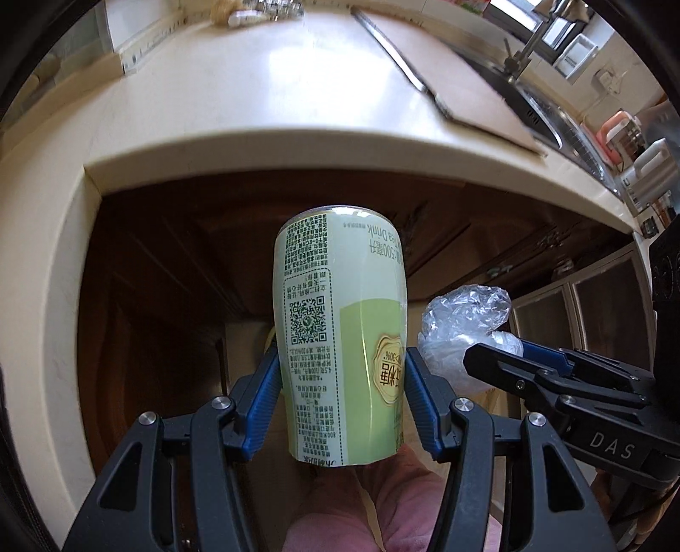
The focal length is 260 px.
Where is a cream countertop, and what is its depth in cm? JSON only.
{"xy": [264, 111], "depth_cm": 14.8}
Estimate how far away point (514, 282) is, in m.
0.817
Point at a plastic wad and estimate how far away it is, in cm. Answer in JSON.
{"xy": [463, 327], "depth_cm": 13.8}
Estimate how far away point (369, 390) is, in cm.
8.6
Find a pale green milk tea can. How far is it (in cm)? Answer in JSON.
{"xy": [340, 327], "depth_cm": 9.0}
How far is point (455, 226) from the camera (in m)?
0.355
